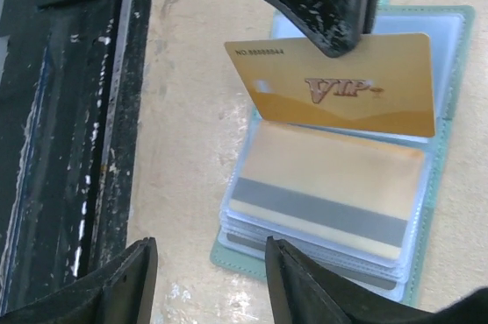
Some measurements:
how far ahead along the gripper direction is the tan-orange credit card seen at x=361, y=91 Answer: 1.9 inches more.
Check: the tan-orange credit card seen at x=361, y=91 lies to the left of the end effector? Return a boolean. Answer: False
